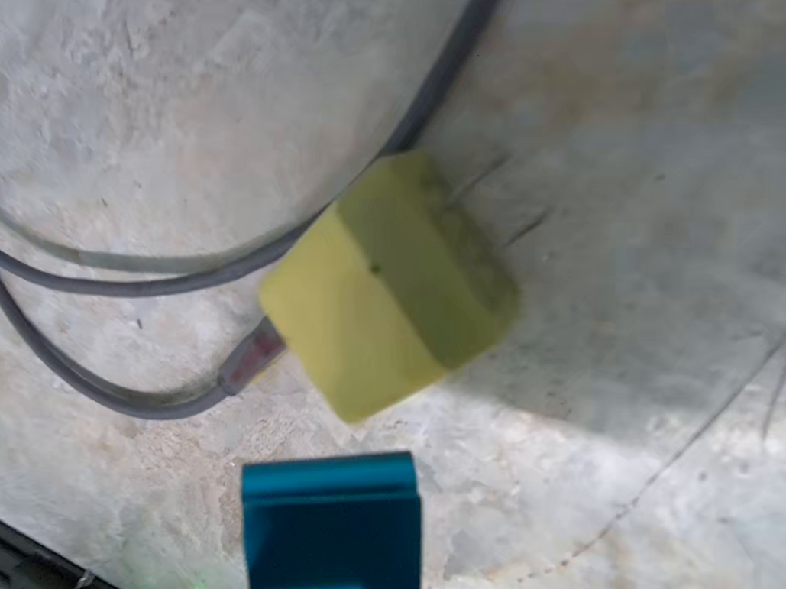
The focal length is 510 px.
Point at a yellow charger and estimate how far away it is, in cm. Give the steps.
Position in the image: (393, 283)
Endpoints: (328, 208), (447, 374)
Apparent span = √((447 − 328)² + (374 − 208)²) = 204 px
Real span ≈ 3.9 cm
Depth = focal length × real span / apparent span = 510 × 3.9 / 204 = 9.8 cm
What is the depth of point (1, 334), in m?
0.233
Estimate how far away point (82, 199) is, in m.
0.176
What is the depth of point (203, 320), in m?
0.168
